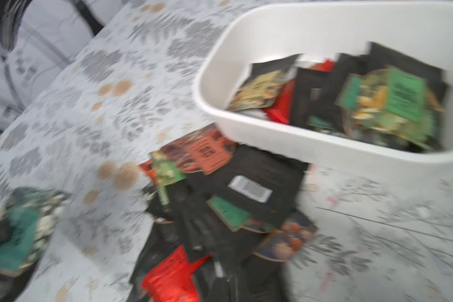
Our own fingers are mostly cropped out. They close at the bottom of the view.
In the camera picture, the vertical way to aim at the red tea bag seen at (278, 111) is up.
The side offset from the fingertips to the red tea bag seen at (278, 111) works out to 5.3 centimetres right.
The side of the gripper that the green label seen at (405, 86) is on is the right.
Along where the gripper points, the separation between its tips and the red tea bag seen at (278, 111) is 17.1 centimetres.
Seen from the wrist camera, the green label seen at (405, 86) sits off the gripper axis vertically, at 5.9 centimetres up.
